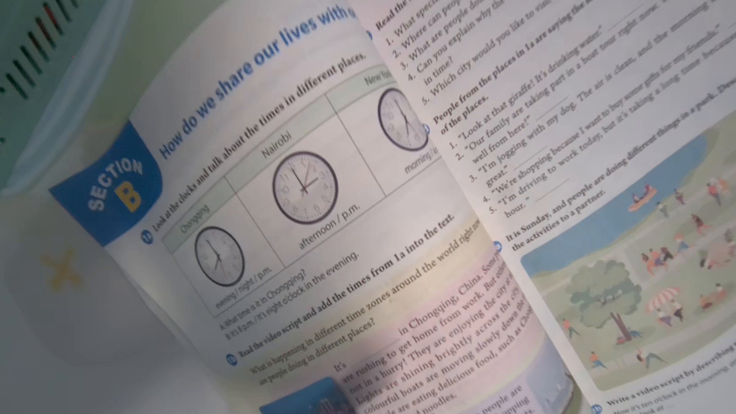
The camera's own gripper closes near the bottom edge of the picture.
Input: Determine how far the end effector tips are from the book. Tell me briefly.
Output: 3.1 in in a straight line.
